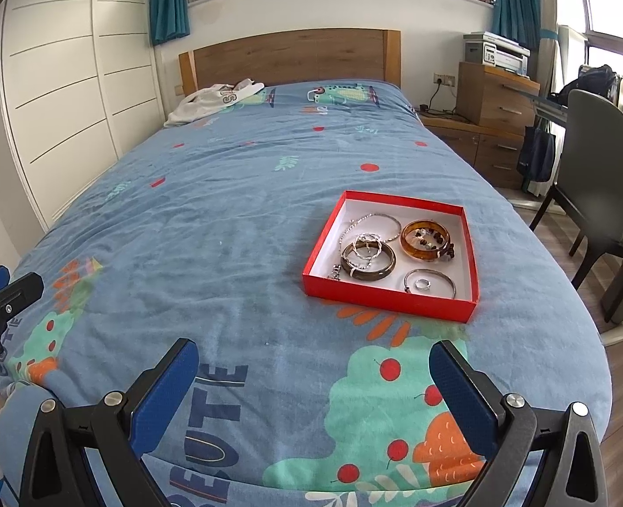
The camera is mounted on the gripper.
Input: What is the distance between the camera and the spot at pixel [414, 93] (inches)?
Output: 63.8 in
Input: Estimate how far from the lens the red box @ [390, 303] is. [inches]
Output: 11.5 in
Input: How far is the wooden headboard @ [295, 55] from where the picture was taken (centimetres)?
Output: 148.7 cm
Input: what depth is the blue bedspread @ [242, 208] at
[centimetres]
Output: 48.9 cm
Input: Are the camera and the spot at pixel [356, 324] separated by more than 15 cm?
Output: yes
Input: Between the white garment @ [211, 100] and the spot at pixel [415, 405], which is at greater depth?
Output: the white garment @ [211, 100]
